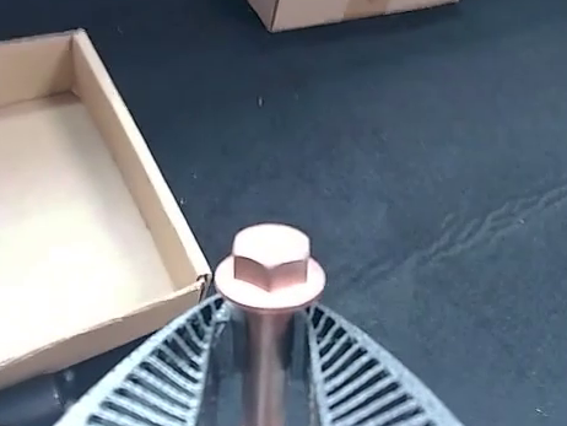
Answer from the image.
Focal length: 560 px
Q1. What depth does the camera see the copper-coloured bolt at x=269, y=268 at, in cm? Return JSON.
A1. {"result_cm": 11}

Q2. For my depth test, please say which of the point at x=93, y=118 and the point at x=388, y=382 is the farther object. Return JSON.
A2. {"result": "point at x=93, y=118"}

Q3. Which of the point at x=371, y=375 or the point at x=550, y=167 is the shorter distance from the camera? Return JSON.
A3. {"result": "point at x=371, y=375"}

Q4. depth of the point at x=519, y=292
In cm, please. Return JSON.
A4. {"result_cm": 34}

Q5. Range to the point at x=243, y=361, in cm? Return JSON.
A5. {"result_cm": 12}

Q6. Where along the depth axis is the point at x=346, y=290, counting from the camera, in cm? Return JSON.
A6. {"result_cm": 30}

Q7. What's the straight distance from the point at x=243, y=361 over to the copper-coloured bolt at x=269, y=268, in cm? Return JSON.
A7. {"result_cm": 3}

